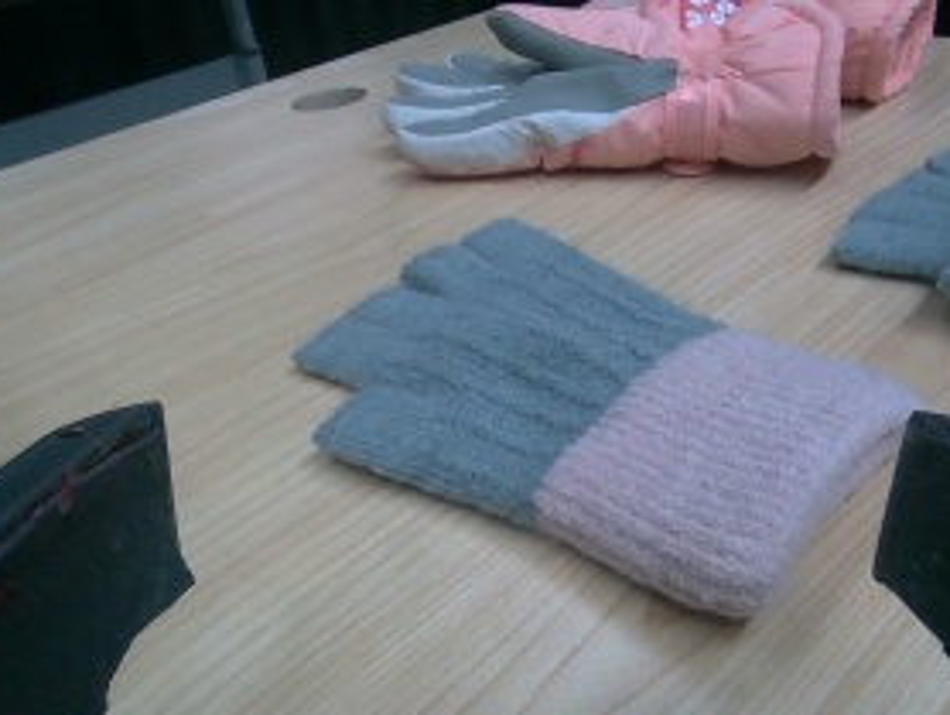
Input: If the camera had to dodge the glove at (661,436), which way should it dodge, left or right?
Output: left
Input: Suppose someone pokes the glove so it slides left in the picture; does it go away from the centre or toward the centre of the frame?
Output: toward the centre
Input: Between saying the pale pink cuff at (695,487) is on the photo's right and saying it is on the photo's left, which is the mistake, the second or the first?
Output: the second
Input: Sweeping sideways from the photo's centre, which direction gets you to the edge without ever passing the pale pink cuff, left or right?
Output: left
